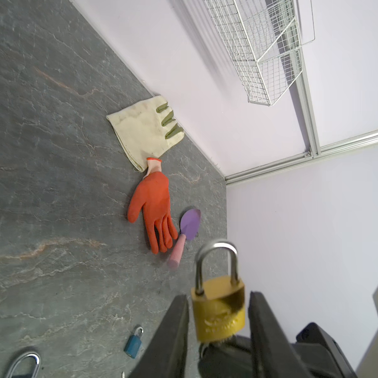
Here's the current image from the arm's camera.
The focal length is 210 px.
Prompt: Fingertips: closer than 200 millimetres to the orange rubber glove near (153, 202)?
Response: No

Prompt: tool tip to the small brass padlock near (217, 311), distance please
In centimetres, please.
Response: About 0.2 centimetres

